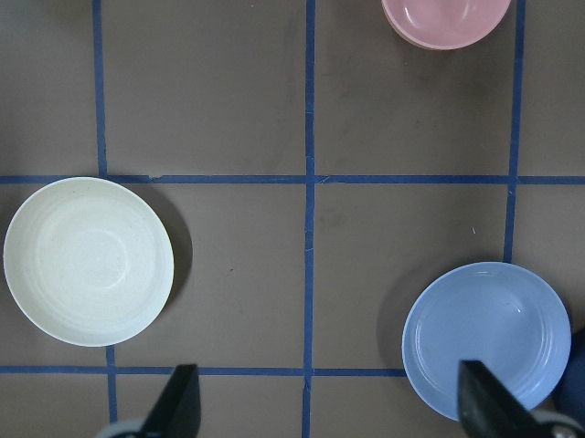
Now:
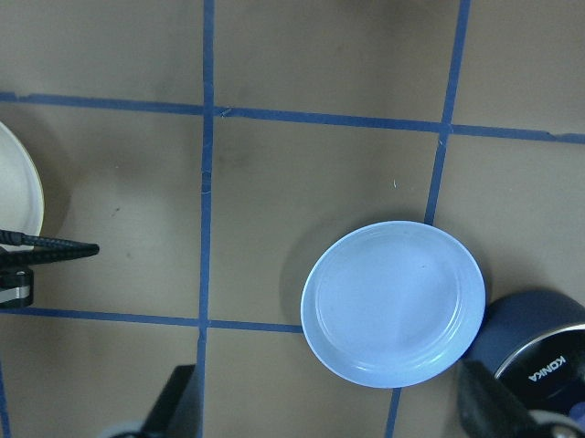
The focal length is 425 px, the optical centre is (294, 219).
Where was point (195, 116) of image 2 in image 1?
[299, 184]
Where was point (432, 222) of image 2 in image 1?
[511, 261]
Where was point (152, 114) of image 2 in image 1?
[263, 186]
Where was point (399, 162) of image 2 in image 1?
[476, 211]
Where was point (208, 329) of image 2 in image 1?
[313, 378]
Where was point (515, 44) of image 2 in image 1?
[563, 107]
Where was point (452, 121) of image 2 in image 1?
[518, 174]
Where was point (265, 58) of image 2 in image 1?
[357, 134]
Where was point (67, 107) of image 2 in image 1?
[192, 185]
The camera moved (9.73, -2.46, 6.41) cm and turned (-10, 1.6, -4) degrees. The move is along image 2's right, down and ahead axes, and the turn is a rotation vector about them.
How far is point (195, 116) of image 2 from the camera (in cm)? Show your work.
Same point in image 1: (299, 184)
Lens distortion: small
Corrected for the turn = (299, 184) rotated by (10, -1.6, 4) degrees = (292, 108)
Parallax in x = 292 - 195 = 97 px
Pixels from centre = 292 - 294 = -2 px
Depth = (focal length * move right - pixels from centre * move ahead) / parallax = (425 * 9.73 - (-2) * 6.41) / 97 = (4135.25 - (-12.82)) / 97 = 4148.07 / 97 = 42.8 cm
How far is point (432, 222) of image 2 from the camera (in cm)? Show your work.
Same point in image 1: (511, 261)
Lens distortion: small
Corrected for the turn = (511, 261) rotated by (10, -1.6, 4) degrees = (494, 201)
Parallax in x = 494 - 432 = 62 px
Pixels from centre = 494 - 294 = 200 px
Depth = (focal length * move right - pixels from centre * move ahead) / parallax = (425 * 9.73 - 200 * 6.41) / 62 = (4135.25 - 1282) / 62 = 2853.25 / 62 = 46.0 cm
